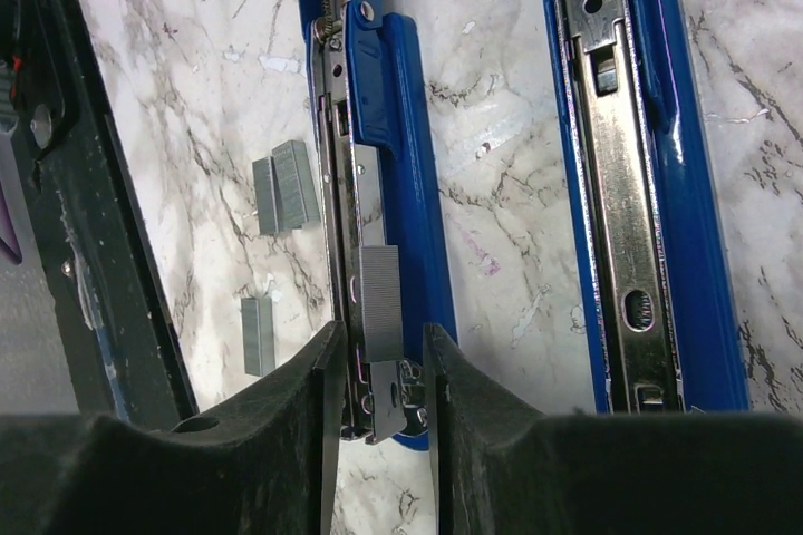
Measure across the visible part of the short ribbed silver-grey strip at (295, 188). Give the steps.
Real size ≈ 3.6 cm
Edges: (290, 140), (300, 228)
Apparent size = sqrt((300 - 290)^2 + (228 - 140)^2) = 89 px
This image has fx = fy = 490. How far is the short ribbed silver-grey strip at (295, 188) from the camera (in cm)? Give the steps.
Depth = focal length * real size / apparent size = 490 * 3.6 / 89 = 19.8 cm
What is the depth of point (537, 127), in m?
0.15
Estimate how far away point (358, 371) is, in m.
0.15
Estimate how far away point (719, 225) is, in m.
0.12
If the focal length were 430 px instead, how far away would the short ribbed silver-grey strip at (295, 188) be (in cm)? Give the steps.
Depth = focal length * real size / apparent size = 430 * 3.6 / 89 = 17.4 cm
